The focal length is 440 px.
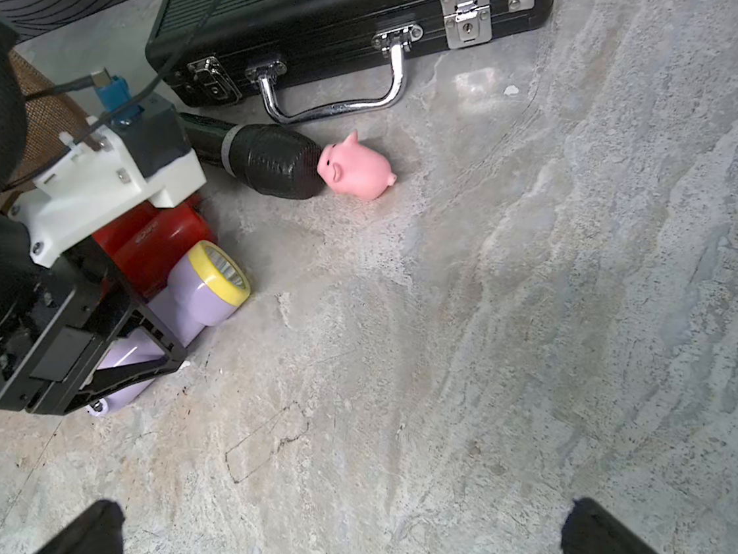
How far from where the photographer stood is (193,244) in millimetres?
305

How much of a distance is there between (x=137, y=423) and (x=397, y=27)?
301 millimetres

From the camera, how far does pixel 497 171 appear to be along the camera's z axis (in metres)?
0.28

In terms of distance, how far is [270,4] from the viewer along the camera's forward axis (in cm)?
30.7

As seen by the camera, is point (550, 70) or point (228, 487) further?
point (550, 70)

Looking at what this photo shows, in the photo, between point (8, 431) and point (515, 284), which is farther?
point (8, 431)

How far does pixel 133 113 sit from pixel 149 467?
0.647 ft

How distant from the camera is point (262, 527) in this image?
0.772 feet

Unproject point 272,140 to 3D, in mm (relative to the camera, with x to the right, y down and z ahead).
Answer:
(-65, -84, 287)

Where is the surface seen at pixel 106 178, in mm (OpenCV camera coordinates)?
(-128, -45, 205)

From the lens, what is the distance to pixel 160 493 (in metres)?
0.26

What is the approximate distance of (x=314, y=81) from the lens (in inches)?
13.80

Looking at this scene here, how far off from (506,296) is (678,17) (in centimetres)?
19.1

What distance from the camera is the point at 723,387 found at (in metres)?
0.20

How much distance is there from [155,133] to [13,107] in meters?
0.07

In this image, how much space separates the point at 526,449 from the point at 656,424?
0.05 metres

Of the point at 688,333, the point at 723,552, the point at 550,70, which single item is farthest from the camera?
the point at 550,70

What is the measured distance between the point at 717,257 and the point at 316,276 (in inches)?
8.12

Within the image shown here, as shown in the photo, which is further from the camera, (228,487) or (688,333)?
(228,487)

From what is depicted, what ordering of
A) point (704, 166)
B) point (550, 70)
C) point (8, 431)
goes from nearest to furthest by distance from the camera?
point (704, 166), point (550, 70), point (8, 431)

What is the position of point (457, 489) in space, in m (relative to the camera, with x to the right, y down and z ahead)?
(0.041, 0.094, 0.217)

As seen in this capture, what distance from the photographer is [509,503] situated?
20.9 centimetres

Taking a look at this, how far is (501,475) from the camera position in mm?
214
